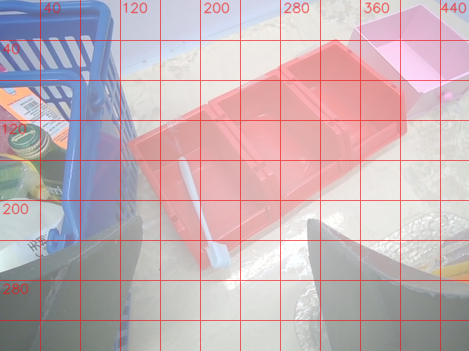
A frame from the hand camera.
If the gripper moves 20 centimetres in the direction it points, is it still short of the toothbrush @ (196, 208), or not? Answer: no
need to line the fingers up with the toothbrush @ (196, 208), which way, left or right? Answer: From what I can see, left.
